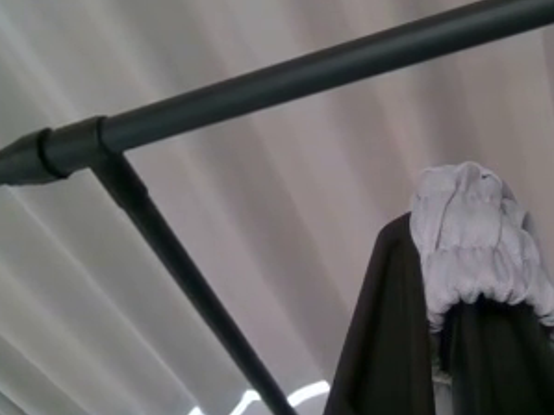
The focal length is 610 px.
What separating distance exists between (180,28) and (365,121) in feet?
1.143

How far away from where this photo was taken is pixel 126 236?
4.457 feet

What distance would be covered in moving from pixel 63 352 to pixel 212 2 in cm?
101.2

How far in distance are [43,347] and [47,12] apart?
887mm

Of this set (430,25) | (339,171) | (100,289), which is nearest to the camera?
(430,25)

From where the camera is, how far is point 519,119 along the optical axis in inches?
40.70

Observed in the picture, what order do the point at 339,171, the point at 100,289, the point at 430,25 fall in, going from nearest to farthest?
the point at 430,25
the point at 339,171
the point at 100,289

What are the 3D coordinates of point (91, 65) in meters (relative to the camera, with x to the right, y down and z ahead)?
(-0.309, -0.241, 1.113)

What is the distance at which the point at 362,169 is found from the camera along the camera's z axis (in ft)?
3.789

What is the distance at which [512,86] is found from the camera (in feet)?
3.275

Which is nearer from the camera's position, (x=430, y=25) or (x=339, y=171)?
(x=430, y=25)

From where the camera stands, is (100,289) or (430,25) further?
(100,289)

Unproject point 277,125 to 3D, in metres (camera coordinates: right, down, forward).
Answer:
(0.006, -0.149, 1.123)

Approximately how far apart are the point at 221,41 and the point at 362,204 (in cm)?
40.7

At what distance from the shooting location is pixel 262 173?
1.196 m

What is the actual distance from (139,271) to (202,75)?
0.543 m

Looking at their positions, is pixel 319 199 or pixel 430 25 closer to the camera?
pixel 430 25

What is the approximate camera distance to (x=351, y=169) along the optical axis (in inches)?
45.64

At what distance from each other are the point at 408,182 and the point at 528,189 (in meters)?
0.236

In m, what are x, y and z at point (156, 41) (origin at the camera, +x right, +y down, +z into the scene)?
(-0.193, -0.274, 1.066)

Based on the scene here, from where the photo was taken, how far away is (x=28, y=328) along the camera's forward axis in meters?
1.567

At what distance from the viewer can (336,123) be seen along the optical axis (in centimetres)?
110.6

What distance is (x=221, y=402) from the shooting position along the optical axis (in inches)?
65.16
